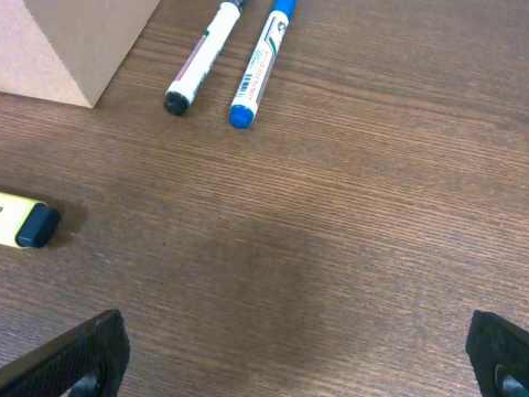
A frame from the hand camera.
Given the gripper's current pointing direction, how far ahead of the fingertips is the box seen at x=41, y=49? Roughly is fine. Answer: approximately 0.13 m
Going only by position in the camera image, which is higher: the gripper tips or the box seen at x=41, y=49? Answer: the box seen at x=41, y=49
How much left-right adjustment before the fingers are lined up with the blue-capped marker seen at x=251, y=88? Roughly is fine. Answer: left by 0.03 m
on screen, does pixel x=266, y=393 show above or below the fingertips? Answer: below
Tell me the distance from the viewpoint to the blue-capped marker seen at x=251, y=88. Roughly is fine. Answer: approximately 0.22 m
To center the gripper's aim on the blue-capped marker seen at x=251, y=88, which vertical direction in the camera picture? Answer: up
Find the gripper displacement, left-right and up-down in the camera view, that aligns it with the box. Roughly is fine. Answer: left by 0.14 m, then up by 0.06 m
